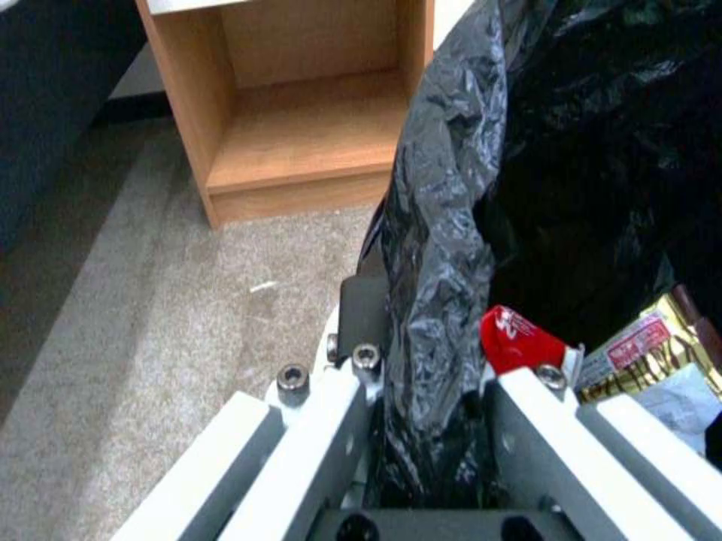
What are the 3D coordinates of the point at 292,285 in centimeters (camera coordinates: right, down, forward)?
(-10.7, 1.9, 59.1)

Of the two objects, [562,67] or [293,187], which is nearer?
[562,67]

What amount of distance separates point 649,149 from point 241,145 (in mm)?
657

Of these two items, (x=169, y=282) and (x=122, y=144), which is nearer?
(x=169, y=282)

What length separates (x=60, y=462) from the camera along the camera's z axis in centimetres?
45.6

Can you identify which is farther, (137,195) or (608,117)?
(137,195)

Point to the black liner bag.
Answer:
[444,225]

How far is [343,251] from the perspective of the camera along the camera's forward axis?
2.055 feet

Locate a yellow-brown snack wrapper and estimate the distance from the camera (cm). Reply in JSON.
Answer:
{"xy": [646, 353], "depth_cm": 21.7}

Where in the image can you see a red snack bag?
[519, 343]

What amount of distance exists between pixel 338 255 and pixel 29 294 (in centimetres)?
53.5

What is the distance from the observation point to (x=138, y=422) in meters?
0.478

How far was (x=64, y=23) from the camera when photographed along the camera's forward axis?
1.562 feet

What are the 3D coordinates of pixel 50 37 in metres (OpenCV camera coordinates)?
(-0.383, -0.216, 0.453)

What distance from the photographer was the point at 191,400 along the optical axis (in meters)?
0.491

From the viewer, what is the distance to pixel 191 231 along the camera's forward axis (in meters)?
0.689

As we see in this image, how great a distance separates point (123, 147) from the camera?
2.914 ft

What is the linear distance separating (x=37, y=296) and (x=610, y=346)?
2.657 feet

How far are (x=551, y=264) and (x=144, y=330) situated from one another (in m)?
0.565

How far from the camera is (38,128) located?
0.428 metres
